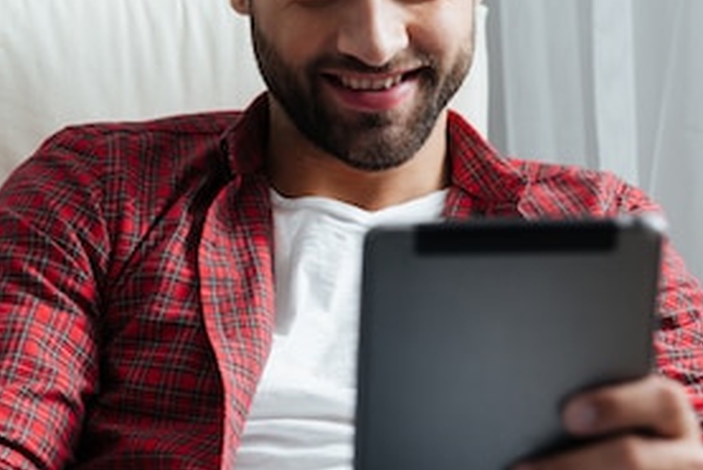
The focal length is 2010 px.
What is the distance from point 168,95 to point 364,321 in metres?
0.88

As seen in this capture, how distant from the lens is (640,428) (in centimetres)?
103

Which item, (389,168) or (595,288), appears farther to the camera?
(389,168)

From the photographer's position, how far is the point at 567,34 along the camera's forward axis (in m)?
2.10

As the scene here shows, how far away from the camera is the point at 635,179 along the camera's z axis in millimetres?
2001

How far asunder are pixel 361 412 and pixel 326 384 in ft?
1.57

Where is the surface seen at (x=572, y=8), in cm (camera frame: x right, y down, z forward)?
(23, -23, 209)

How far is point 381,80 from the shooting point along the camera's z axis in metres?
1.57

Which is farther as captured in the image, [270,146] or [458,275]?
[270,146]

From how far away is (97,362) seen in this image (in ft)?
4.98

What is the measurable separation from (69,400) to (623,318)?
57 cm

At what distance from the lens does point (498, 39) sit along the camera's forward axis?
7.36ft

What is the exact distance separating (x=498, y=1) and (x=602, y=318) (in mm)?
1251

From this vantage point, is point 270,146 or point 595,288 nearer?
point 595,288

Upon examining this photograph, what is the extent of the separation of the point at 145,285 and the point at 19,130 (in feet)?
1.04

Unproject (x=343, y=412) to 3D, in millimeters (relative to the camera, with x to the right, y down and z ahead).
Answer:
(-6, 131, 1482)

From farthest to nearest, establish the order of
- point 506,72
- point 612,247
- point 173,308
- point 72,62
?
1. point 506,72
2. point 72,62
3. point 173,308
4. point 612,247

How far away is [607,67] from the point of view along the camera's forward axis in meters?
2.01

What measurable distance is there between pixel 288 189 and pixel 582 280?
68cm

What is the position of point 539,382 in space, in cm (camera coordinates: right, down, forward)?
(9, 7, 102)

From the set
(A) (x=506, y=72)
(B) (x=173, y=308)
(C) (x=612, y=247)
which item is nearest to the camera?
(C) (x=612, y=247)

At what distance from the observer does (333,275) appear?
1.57m

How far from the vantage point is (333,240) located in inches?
62.6
